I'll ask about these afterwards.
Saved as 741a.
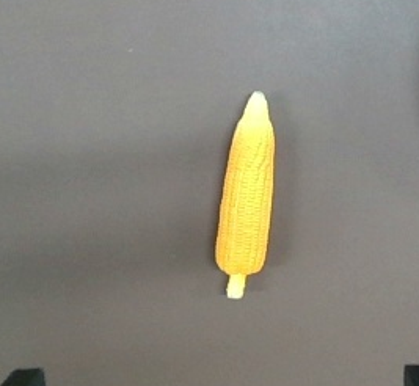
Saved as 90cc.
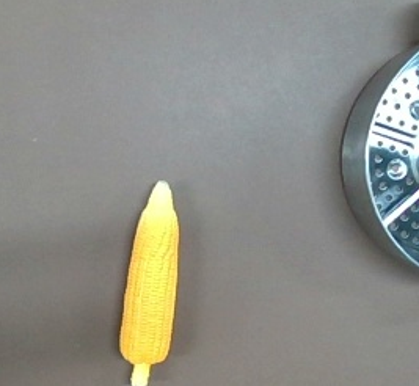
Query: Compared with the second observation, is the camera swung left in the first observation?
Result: Yes
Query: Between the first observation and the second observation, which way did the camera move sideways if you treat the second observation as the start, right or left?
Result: Left
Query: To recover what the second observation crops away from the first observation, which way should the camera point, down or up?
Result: Down
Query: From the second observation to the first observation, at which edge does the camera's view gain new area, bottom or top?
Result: Bottom
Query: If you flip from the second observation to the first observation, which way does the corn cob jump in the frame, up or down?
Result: Up
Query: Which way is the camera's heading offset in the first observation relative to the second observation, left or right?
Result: Left
